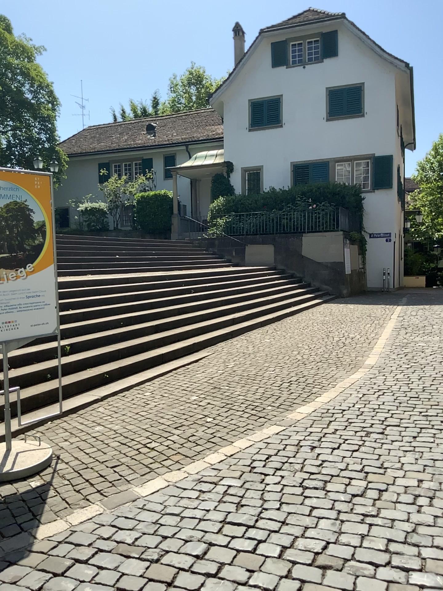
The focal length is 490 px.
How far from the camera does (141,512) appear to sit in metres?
3.11

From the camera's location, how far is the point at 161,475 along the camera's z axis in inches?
144

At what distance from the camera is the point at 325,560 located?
2.53m

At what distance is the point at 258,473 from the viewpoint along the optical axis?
360cm

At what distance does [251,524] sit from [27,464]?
5.94ft

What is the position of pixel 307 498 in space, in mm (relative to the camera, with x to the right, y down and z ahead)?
(545, 1322, 3178)

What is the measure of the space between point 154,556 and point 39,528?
821 millimetres

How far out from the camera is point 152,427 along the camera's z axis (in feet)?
14.6

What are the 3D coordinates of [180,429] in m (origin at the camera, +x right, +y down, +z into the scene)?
(-0.38, 1.22, 4.43)

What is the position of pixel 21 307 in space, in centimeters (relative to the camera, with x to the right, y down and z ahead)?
(-159, 10, 387)

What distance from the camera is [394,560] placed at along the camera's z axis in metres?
2.49

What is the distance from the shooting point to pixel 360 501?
310cm

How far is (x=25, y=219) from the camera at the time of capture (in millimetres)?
3865

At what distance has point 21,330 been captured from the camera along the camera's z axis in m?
3.89
